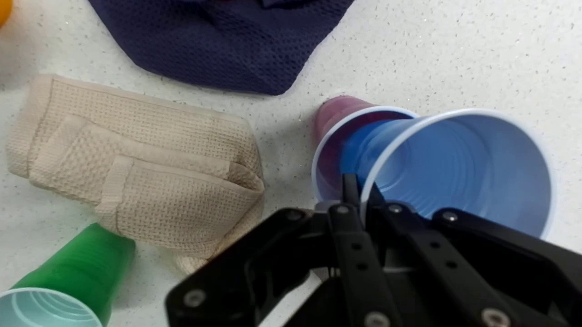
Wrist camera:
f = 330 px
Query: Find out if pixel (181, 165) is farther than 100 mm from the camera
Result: Yes.
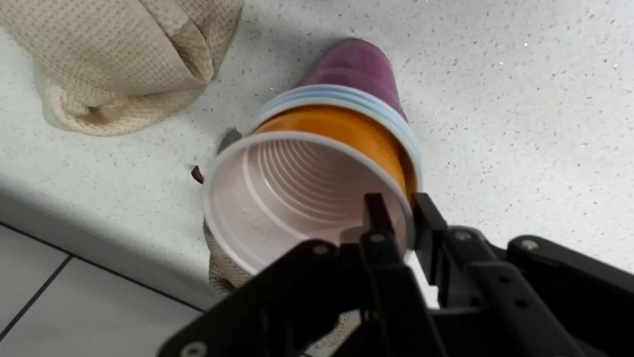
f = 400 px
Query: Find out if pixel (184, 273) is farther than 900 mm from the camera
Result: No.
